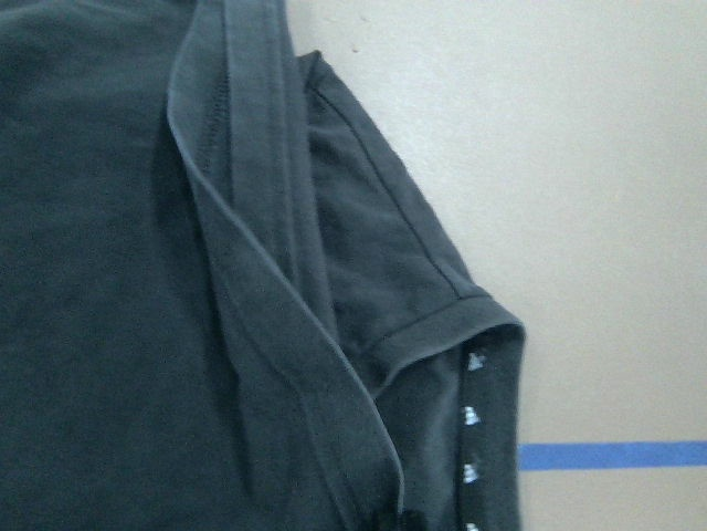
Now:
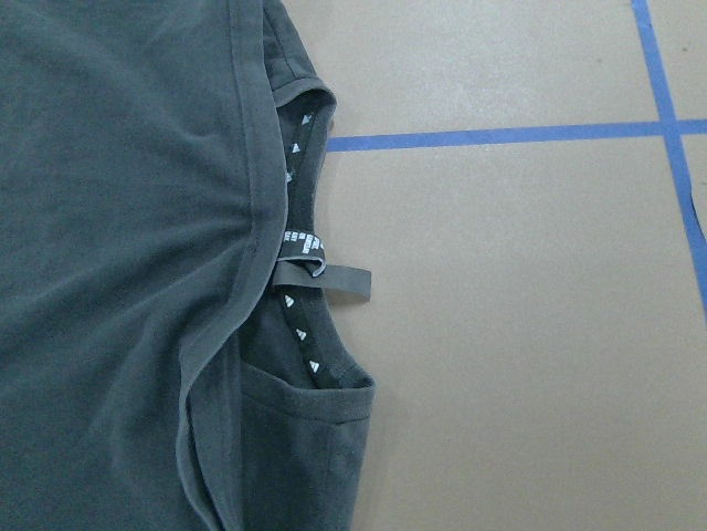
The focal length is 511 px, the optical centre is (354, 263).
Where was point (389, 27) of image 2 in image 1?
[671, 252]
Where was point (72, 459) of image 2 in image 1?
out of view
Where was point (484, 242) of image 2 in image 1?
out of view
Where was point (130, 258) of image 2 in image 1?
out of view
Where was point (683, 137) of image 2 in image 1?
out of view
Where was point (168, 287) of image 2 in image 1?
out of view
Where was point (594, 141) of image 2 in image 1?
out of view
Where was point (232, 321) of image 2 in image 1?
out of view
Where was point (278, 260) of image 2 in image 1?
out of view
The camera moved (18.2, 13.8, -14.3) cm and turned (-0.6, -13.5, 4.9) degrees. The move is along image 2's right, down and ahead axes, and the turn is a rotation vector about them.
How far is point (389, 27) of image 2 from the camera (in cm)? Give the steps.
Same point in image 1: (671, 252)
Lens distortion: small
With the camera's turn undone = (671, 252) rotated by (0.6, 13.5, -4.9) degrees = (868, 205)
Disparity in x = 868 − 389 = 479 px
Pixels from centre = 868 − 354 = 514 px
Depth = (focal length × move right − pixels from centre × move ahead) ÷ disparity = (511 × 18.2 − 514 × (-14.3)) ÷ 479 = (9300.2 − (-7350.2)) ÷ 479 = 16650.4 ÷ 479 = 34.8 cm
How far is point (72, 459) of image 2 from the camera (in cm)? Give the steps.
Same point in image 1: out of view, so can't triangulate
Depth by eye ≈ 26.2 cm
